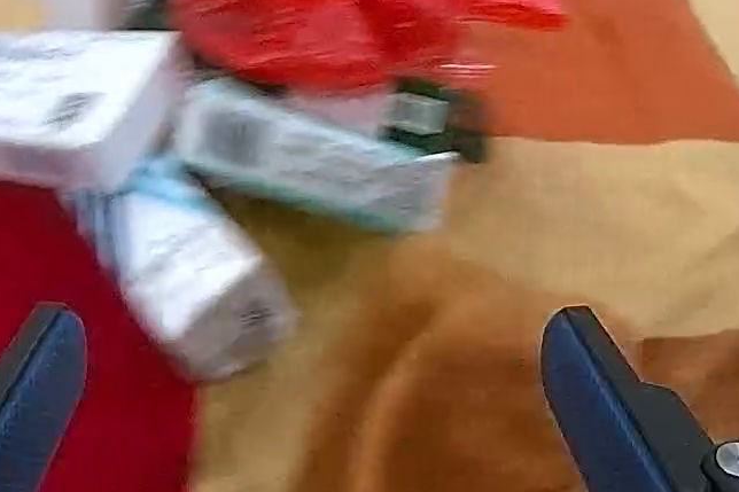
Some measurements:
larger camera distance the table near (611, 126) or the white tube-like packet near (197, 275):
table
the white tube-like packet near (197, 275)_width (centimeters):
3
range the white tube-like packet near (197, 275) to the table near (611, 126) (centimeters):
19
